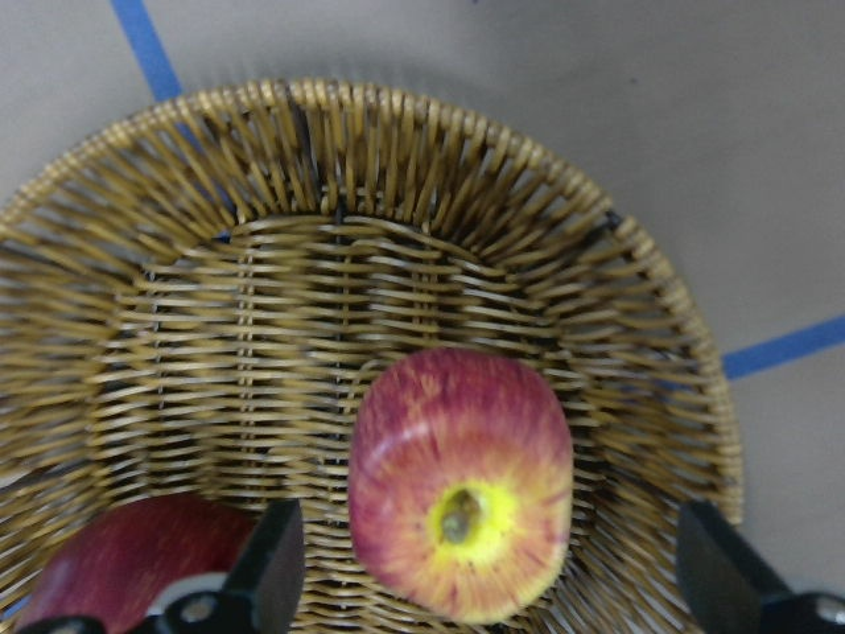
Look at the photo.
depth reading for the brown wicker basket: 19.6 cm
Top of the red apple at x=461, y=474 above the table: 7.2 cm
